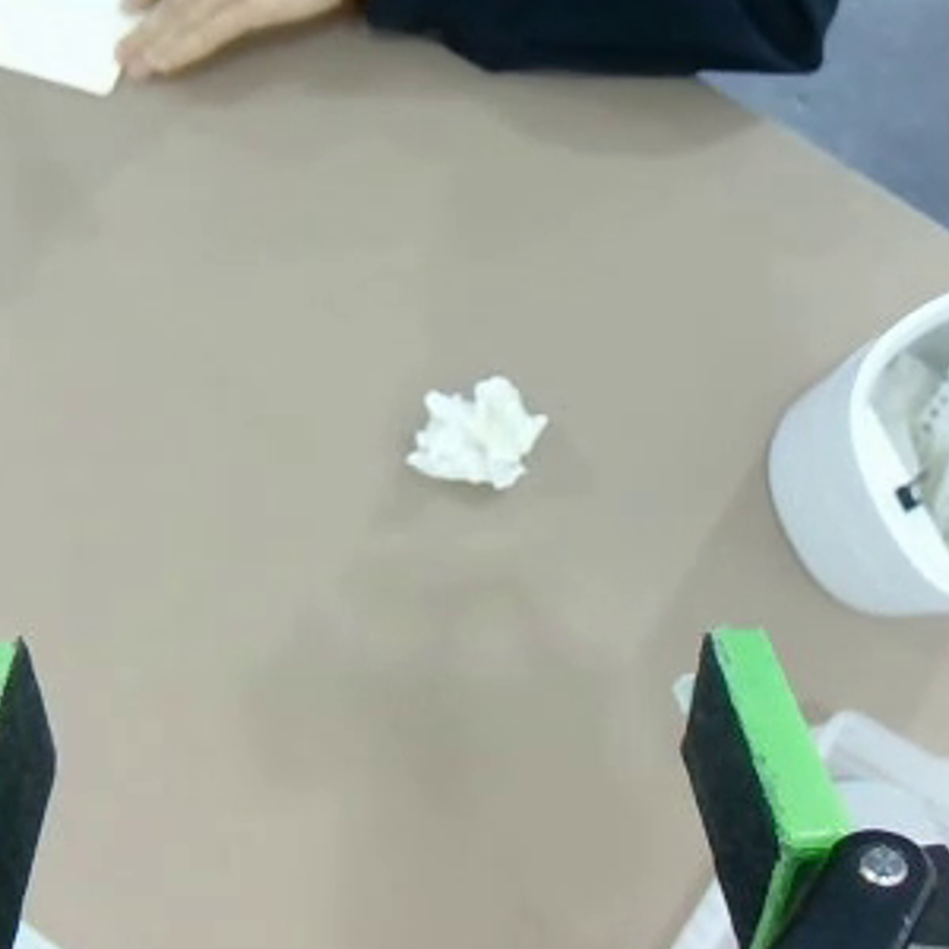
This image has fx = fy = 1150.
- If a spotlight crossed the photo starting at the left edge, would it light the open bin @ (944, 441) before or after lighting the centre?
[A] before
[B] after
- B
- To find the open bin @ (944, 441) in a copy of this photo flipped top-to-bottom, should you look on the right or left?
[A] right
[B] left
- A
